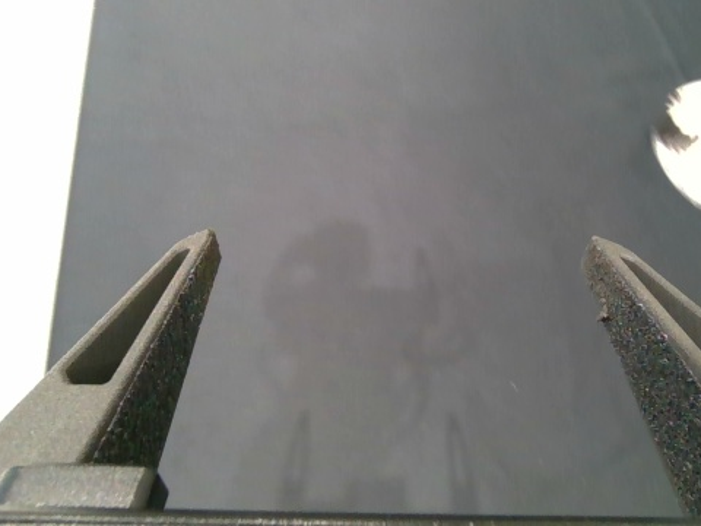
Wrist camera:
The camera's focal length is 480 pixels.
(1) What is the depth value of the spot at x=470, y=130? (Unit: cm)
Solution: 41.0 cm
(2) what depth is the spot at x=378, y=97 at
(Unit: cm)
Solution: 42.7 cm
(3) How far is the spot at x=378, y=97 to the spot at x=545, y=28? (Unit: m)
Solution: 0.180 m
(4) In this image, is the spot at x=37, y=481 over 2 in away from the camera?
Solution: yes
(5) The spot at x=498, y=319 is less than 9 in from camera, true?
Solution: no
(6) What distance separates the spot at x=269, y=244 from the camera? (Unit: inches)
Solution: 15.0 in
